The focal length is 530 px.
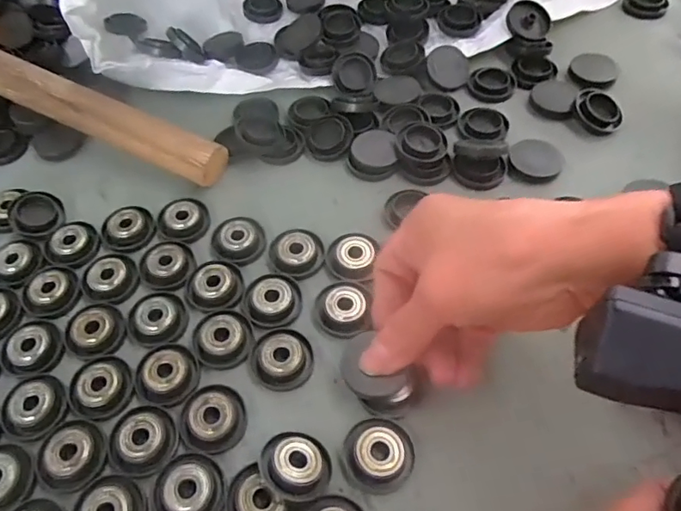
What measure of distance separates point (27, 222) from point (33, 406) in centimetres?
12.4

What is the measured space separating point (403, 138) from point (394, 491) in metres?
0.205

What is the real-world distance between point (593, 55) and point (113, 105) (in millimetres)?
342

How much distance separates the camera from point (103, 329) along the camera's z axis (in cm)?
28.0

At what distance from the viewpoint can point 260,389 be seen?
0.873 feet

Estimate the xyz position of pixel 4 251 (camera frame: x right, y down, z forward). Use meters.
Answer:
(-0.205, -0.002, 0.307)

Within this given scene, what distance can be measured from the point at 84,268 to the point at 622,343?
0.273 metres

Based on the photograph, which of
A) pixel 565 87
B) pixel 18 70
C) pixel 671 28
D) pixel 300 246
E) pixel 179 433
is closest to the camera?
pixel 179 433

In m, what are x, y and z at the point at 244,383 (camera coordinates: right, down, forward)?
(-0.049, 0.065, 0.266)

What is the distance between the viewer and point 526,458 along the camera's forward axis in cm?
25.0

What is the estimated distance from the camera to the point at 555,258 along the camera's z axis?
0.676ft

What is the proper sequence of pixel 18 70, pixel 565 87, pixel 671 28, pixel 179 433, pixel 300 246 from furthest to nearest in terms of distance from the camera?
pixel 671 28, pixel 565 87, pixel 18 70, pixel 300 246, pixel 179 433

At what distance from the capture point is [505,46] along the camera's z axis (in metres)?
0.410

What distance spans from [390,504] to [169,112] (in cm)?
29.7

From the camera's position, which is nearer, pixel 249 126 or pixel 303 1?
pixel 249 126

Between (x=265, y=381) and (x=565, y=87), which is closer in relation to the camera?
(x=265, y=381)

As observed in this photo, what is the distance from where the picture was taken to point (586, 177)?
0.337m

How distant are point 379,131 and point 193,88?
0.146 m

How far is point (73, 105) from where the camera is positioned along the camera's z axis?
1.108 ft

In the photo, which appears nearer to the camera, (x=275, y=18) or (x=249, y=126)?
(x=249, y=126)

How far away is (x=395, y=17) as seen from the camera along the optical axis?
416 millimetres

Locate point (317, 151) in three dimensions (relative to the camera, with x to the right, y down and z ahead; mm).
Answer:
(-16, -71, 360)

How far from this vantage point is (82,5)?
0.334m
